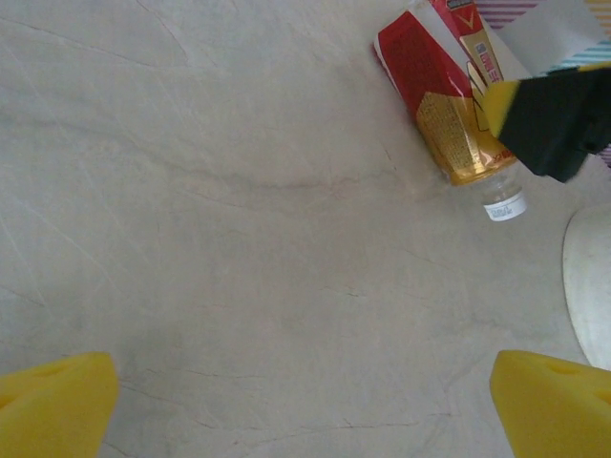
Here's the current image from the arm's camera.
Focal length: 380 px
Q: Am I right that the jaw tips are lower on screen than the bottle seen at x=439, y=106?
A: yes
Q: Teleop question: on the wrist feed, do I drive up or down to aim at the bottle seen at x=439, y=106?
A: up
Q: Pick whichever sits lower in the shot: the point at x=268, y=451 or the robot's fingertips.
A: the point at x=268, y=451
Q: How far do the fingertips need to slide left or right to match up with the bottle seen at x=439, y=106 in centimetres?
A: right: 10.4
